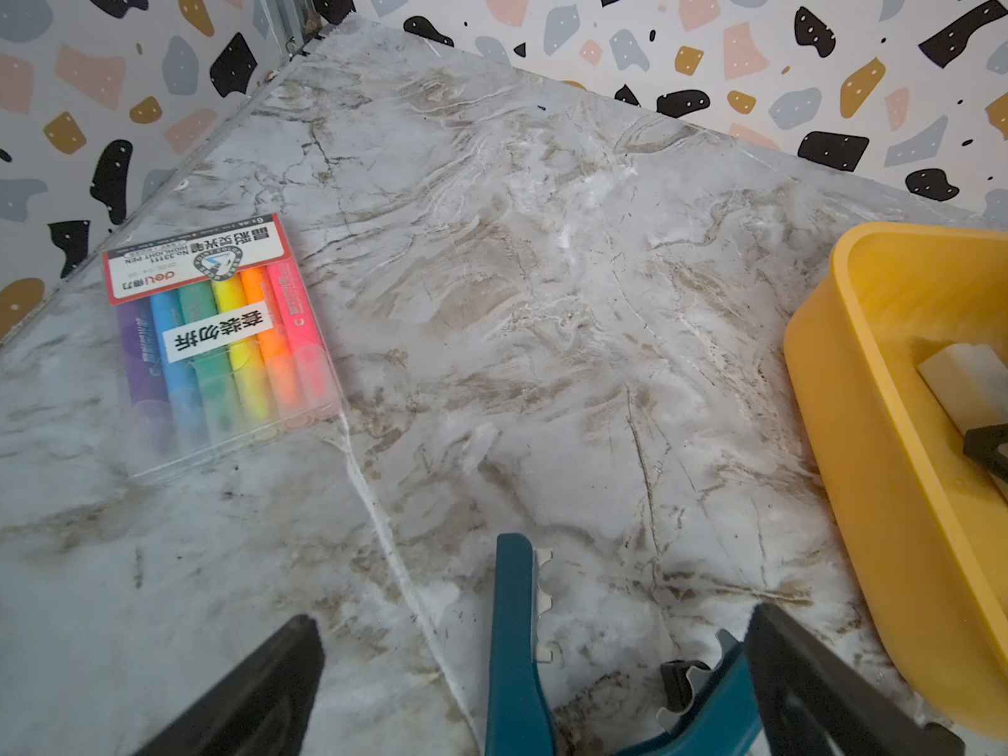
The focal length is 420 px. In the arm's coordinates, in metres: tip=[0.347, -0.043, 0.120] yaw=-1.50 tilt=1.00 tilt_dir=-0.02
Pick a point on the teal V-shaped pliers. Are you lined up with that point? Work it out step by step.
Teal V-shaped pliers: pixel (514, 629)
Going straight down, the gripper lands at: (495, 642)
Gap right in the image ≈ 0.007 m
Gap up in the image ≈ 0.004 m
Image right, in the arm's axes = (cos(yaw), sin(yaw)) = (cos(-1.50), sin(-1.50)) = (0.071, -0.997)
Image up, in the arm's axes = (-sin(yaw), cos(yaw)) = (0.997, 0.071)
Move = gap right × image right + gap up × image up = 0.007 × (0.071, -0.997) + 0.004 × (0.997, 0.071) = (0.004, -0.007) m
Goal = tip + move = (0.347, -0.043) + (0.004, -0.007) = (0.351, -0.050) m
Distance to move = √(0.004² + (-0.007)²) = 0.008 m
Lined up (within 0.02 m)? 0.008 < 0.02, so yes
